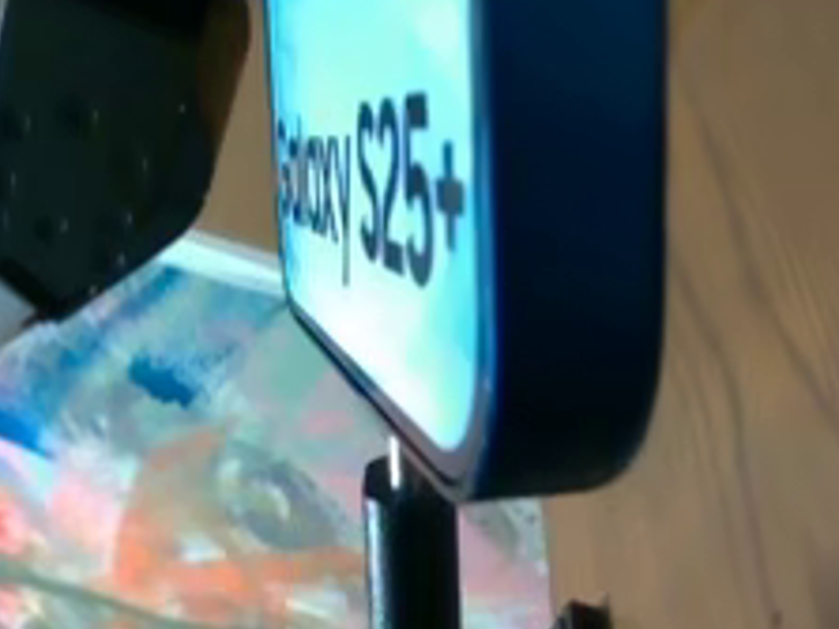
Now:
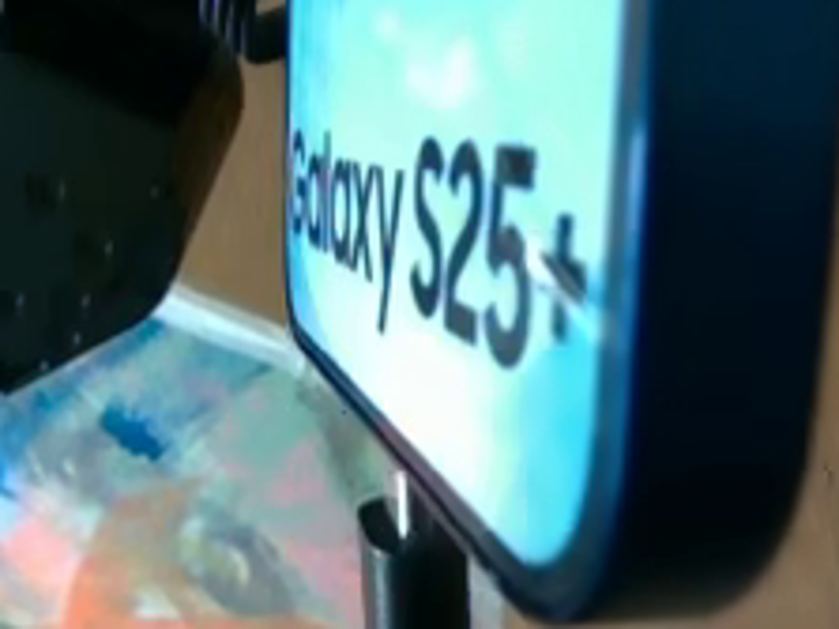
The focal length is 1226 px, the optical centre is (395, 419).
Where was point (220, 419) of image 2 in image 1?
[245, 359]
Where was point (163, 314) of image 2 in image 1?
[180, 259]
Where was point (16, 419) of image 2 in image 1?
[46, 379]
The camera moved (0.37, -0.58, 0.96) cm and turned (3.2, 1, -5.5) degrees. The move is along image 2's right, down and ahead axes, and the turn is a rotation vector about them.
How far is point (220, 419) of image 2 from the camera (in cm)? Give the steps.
In image 1: (245, 359)
Lens distortion: small
Without the rotation = (245, 359) rotated by (-3.2, -1, 5.5) degrees = (227, 412)
Disparity in x = 227 - 220 = 7 px, too small to triangulate
Depth by eye ~ 102.4 cm
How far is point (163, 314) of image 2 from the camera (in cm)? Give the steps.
In image 1: (180, 259)
Lens distortion: small
Without the rotation = (180, 259) rotated by (-3.2, -1, 5.5) degrees = (172, 307)
Disparity in x = 172 - 163 = 9 px, too small to triangulate
Depth by eye ~ 96.8 cm
